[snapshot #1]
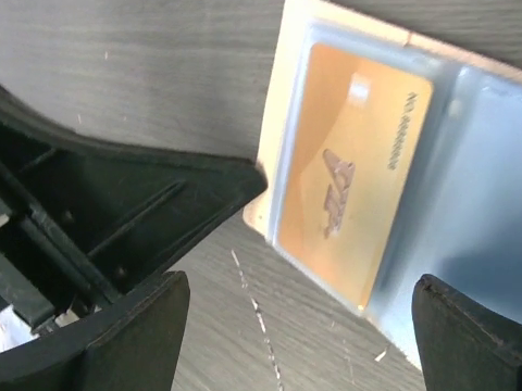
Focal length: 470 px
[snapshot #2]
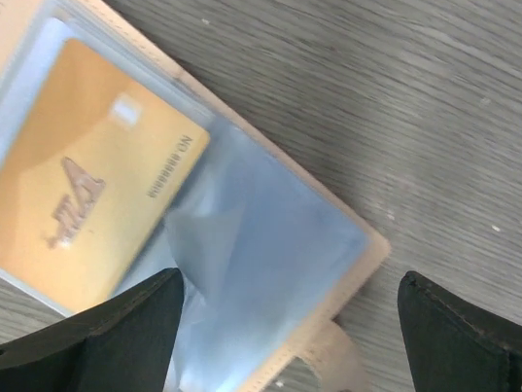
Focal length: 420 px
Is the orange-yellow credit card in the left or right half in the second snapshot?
Left.

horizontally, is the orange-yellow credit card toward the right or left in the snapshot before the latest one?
Right.

